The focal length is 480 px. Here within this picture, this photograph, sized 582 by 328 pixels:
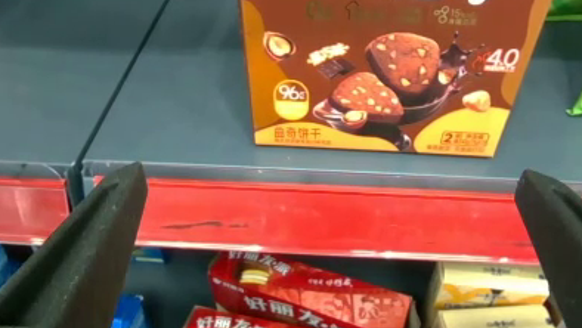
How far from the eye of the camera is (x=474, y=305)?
0.548 metres

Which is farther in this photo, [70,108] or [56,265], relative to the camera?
[70,108]

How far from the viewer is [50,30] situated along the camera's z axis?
1.300 ft

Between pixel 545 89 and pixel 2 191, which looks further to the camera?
pixel 545 89

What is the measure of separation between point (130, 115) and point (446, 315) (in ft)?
1.322

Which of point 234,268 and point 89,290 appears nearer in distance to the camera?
point 89,290

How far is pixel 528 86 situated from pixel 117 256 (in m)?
0.317

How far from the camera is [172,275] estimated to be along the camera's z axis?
0.722 m

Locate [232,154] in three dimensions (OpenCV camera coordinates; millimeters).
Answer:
(-34, -5, 288)

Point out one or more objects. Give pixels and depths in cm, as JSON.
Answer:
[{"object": "red shelf strip", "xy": [423, 212], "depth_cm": 27.7}]

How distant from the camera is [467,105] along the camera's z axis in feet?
0.871

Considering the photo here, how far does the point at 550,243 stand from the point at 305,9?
16.2cm

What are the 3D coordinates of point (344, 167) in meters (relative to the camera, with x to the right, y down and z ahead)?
(0.031, 0.003, 0.279)

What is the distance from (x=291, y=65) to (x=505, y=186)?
141 millimetres

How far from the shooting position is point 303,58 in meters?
0.249

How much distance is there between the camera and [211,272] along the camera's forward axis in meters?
0.608

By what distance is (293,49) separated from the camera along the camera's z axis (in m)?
0.246

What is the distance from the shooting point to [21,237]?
0.292 metres
